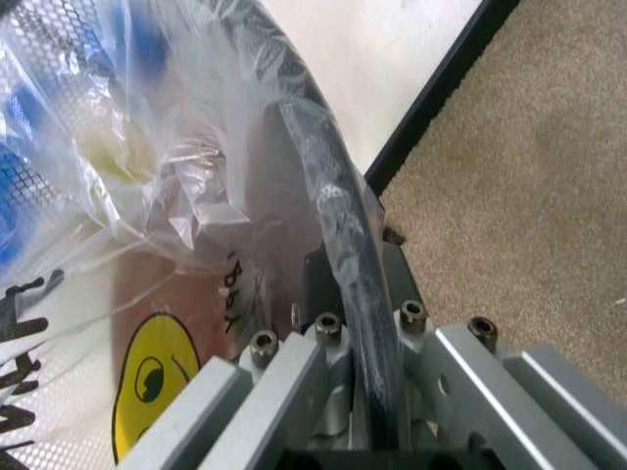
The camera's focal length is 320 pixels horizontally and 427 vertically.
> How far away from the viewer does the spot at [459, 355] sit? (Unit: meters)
0.073 m.
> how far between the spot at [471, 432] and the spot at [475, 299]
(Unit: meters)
0.387 m.
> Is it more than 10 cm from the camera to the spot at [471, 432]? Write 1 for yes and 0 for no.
0
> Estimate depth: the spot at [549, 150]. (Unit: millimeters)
388 mm.
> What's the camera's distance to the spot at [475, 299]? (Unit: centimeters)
41.2 cm.
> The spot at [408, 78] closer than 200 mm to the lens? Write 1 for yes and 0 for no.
0
